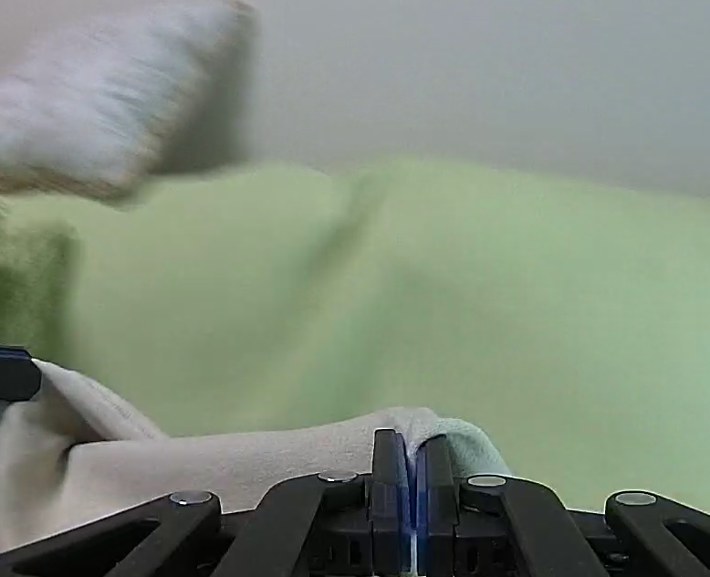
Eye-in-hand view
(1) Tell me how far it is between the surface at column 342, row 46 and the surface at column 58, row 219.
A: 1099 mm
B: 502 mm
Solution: B
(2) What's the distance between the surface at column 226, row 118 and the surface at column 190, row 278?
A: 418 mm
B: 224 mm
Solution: A
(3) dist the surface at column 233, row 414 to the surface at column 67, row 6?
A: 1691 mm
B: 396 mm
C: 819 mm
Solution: C
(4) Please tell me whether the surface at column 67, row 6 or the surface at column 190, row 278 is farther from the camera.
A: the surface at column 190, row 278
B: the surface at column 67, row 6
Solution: B
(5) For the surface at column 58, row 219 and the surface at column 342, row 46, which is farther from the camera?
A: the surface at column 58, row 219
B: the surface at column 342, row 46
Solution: B
